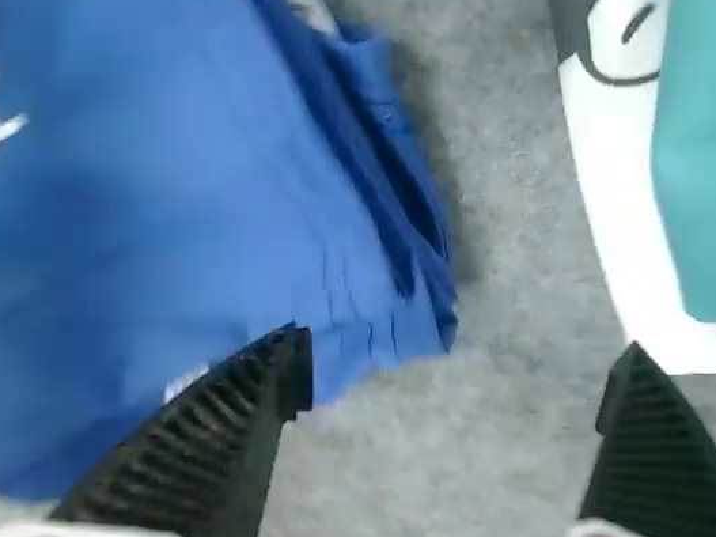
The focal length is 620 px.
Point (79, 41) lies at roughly 6 inches from the camera.
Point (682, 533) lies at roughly 3 inches from the camera.
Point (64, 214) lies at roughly 7 inches from the camera.
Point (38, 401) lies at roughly 8 inches from the camera.
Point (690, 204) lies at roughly 5 inches from the camera.
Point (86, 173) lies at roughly 7 inches from the camera.
